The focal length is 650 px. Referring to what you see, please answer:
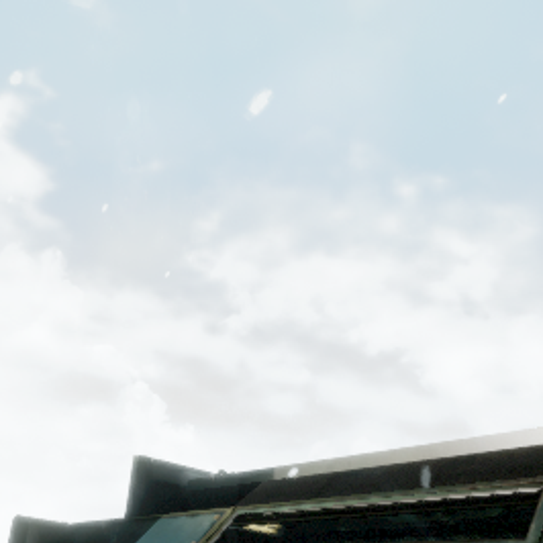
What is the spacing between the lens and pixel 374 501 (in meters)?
6.27

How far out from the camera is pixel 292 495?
8810 millimetres

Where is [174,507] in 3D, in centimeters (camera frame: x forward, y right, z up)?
(1046, -155, -353)

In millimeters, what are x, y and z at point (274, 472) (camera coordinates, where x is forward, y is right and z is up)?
(10073, -31, -2874)

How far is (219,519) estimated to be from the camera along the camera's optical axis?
7.50 metres

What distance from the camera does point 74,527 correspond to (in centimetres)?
968

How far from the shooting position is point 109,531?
8837 mm

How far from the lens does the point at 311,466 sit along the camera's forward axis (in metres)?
9.60

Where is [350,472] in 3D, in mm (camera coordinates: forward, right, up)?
(8741, 918, -2468)

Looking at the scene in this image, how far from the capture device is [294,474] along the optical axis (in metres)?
9.77

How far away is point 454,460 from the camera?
305 inches

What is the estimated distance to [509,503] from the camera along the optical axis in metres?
6.25
